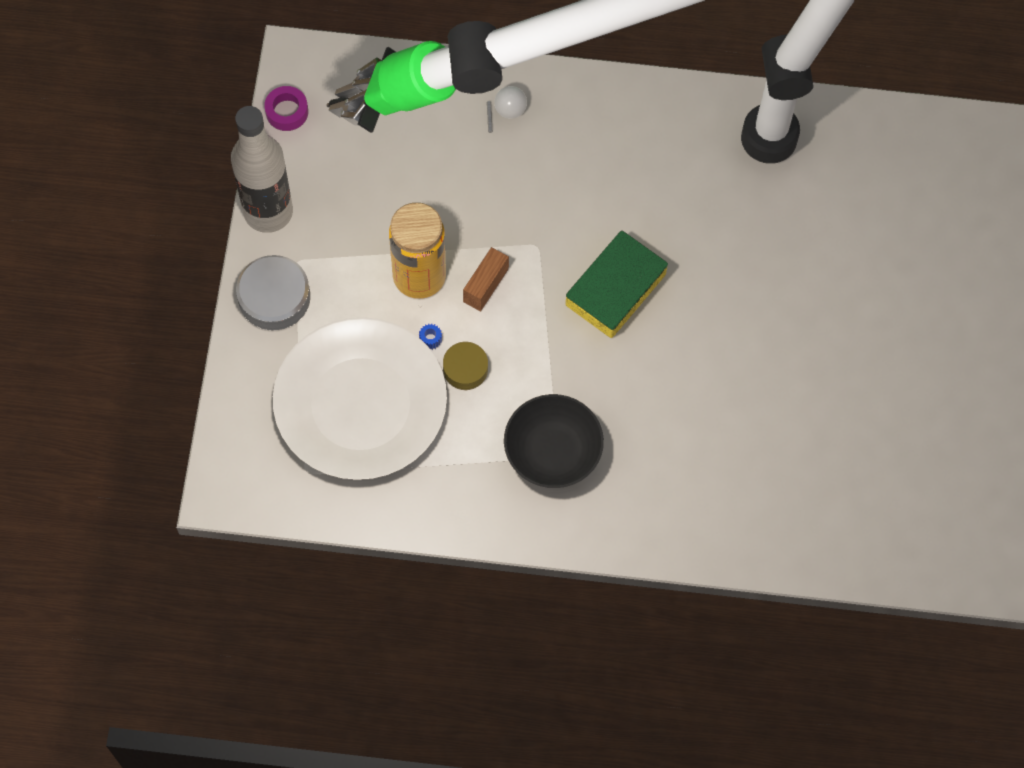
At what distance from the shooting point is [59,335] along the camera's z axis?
3.569 meters

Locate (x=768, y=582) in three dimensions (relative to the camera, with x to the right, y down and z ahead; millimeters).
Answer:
(289, 224, 2471)

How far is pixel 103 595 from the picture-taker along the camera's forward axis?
11.184 ft

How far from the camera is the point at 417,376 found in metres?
2.546

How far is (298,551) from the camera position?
3.439 meters

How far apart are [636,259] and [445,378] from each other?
266 millimetres

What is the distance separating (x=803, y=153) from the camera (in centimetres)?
267.2

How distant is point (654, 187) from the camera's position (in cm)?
265.2

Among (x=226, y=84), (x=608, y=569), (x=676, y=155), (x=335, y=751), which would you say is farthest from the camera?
(x=226, y=84)

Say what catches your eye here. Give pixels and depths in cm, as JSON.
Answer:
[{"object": "gear", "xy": [432, 331], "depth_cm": 256.8}, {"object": "bowl", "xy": [553, 441], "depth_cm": 252.5}]

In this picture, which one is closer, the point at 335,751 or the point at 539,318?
the point at 539,318

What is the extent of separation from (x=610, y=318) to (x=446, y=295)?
0.652 feet

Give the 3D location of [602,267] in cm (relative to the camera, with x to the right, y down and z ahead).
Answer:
(10.6, -13.7, 257.8)

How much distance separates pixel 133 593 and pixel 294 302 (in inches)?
39.92

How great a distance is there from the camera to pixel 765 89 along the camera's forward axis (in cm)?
255.5

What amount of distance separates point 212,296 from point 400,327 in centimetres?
110.8

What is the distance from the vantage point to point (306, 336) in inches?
100.27

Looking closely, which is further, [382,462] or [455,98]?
[455,98]
